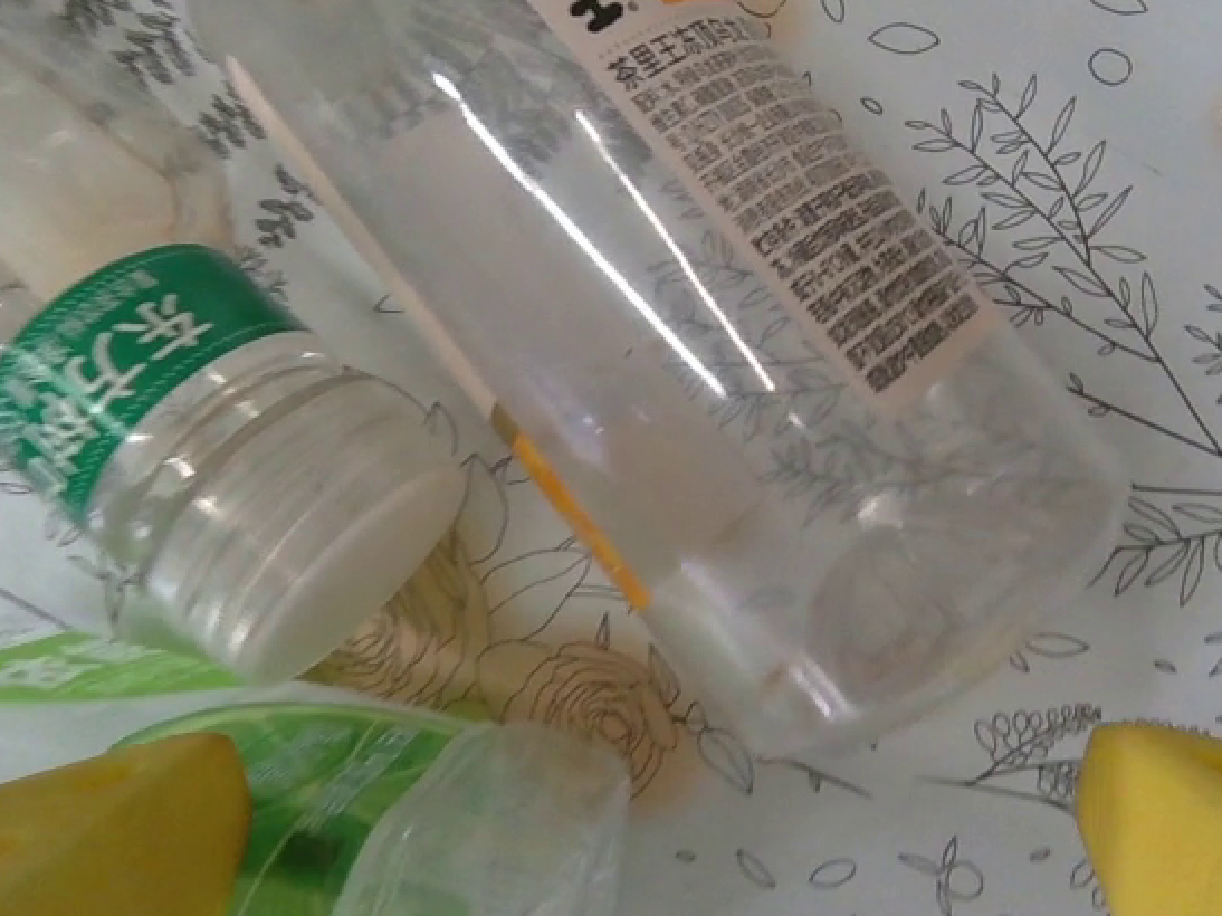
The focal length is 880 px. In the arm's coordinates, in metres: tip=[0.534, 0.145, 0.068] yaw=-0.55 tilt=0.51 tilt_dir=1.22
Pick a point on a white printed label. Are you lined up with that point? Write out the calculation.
White printed label: at (876, 293)
Going straight down, the gripper lands at: (690, 676)
Error right in the image ≈ 0.023 m
Error up in the image ≈ 0.050 m
Image right, in the arm's axes = (cos(yaw), sin(yaw)) = (cos(-0.55), sin(-0.55)) = (0.853, -0.523)
Image up, in the arm's axes = (-sin(yaw), cos(yaw)) = (0.523, 0.853)
Move = error right × image right + error up × image up = 0.023 × (0.853, -0.523) + 0.050 × (0.523, 0.853) = (0.046, 0.031) m
Target = tip + move = (0.534, 0.145) + (0.046, 0.031) = (0.580, 0.176) m
Length of the move = √(0.046² + 0.031²) = 0.055 m
Lined up (within 0.02 m)? 0.055 ≥ 0.02, so no
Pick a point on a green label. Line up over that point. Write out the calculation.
Green label: at (101, 356)
Going straight down, the gripper lands at: (690, 676)
Error right in the image ≈ -0.066 m
Error up in the image ≈ 0.047 m
Image right, in the arm's axes = (cos(yaw), sin(yaw)) = (cos(-0.55), sin(-0.55)) = (0.853, -0.523)
Image up, in the arm's axes = (-sin(yaw), cos(yaw)) = (0.523, 0.853)
Move = error right × image right + error up × image up = -0.066 × (0.853, -0.523) + 0.047 × (0.523, 0.853) = (-0.032, 0.075) m
Target = tip + move = (0.534, 0.145) + (-0.032, 0.075) = (0.502, 0.220) m
Length of the move = √((-0.032)² + 0.075²) = 0.082 m
Lined up before moving (within 0.02 m)? 0.082 ≥ 0.02, so no
